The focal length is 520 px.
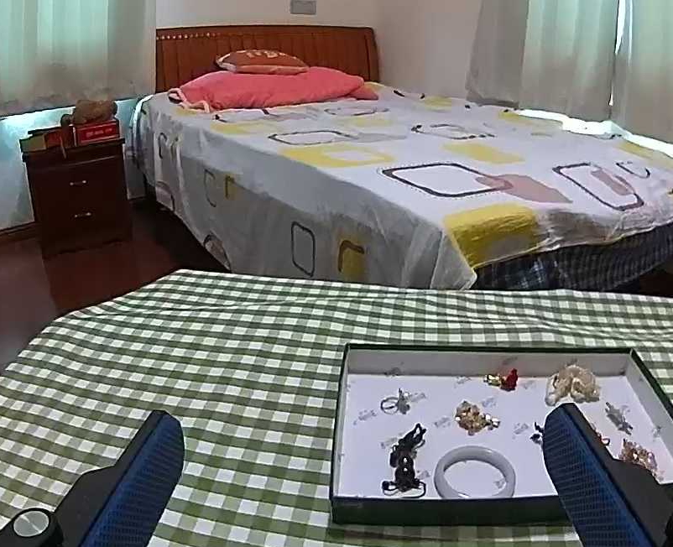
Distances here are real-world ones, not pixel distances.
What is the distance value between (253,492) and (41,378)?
0.978ft

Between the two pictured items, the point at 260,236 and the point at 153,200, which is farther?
the point at 153,200

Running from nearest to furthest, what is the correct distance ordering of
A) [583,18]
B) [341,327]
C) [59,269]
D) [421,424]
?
1. [421,424]
2. [341,327]
3. [583,18]
4. [59,269]

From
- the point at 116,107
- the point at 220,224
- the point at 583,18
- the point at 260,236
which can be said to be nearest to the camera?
the point at 260,236

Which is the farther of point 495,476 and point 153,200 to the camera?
point 153,200

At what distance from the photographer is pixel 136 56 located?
2.172 meters

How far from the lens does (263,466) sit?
0.419 meters

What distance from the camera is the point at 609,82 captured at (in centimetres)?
177.2

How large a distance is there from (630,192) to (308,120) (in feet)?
3.553

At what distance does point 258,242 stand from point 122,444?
0.912m

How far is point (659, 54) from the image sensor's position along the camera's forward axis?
1.504 metres

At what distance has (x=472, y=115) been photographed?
2015 millimetres

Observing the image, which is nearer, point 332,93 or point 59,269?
point 59,269

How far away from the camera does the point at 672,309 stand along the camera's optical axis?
69.7cm

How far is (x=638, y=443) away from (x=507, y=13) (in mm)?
2143

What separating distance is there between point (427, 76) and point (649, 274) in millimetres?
1810

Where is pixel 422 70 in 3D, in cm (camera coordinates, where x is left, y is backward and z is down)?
(-47.2, -270.4, -114.2)

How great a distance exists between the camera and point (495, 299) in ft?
2.374

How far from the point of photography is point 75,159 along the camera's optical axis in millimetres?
1958

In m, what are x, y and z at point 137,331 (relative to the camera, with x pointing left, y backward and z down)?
(0.251, -0.612, 0.072)

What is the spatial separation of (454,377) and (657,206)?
104.8cm

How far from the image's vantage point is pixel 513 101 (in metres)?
2.135

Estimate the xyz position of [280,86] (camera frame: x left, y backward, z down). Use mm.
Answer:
(259, -2222, -844)
